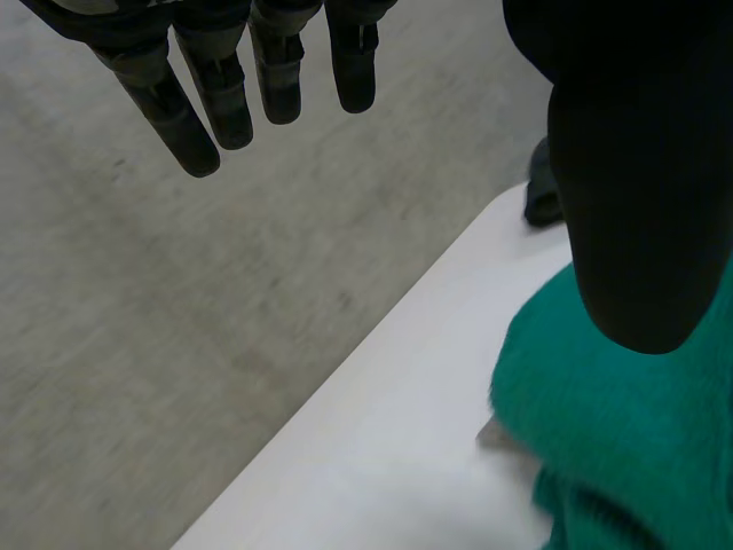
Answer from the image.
(1) Depth check: is the spot at (331, 321) in front of the spot at (105, 242) from the camera's point of view?
Solution: no
(2) If you stretched a string from the spot at (235, 426) straight to the spot at (331, 321), how long would it be?
Solution: 0.208 m
(3) In the actual world, the spot at (534, 170) is how far from the spot at (220, 346)?
Solution: 0.506 m
(4) I want the one farther from the camera, the spot at (252, 351) or the spot at (91, 203).
Solution: the spot at (252, 351)
(5) Quick check: how far is the spot at (105, 242) from the spot at (252, 351)?
Solution: 0.238 m
(6) The spot at (235, 426) — depth?
Solution: 0.623 m
(7) Please verify whether the lens is less than 2 m from the spot at (534, 170).
Solution: yes
